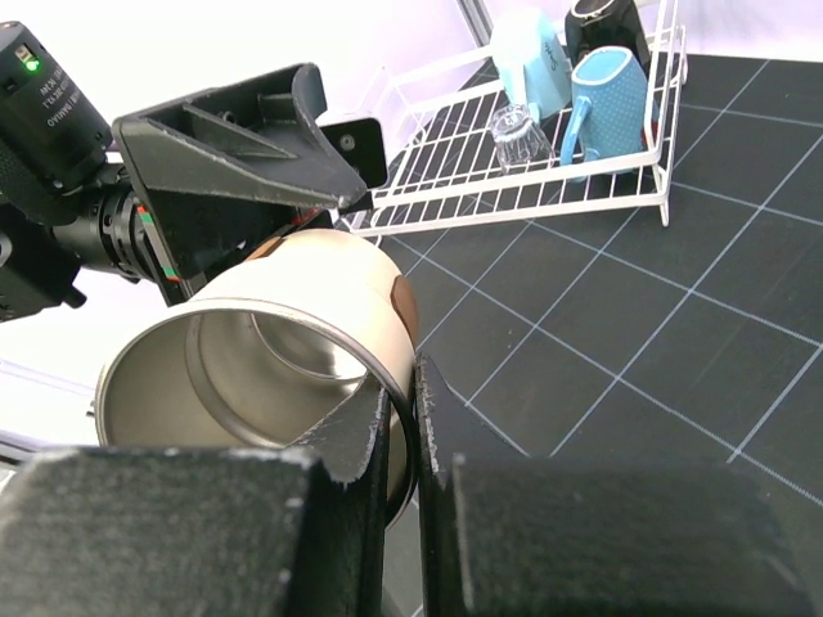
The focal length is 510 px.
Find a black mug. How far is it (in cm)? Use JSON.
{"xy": [596, 22], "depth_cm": 50.6}
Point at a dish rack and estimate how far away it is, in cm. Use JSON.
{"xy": [439, 163], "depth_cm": 75.2}
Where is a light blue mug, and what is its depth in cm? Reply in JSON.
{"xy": [533, 64], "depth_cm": 57.8}
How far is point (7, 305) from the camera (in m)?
0.27
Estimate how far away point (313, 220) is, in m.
0.26
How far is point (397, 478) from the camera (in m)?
0.13
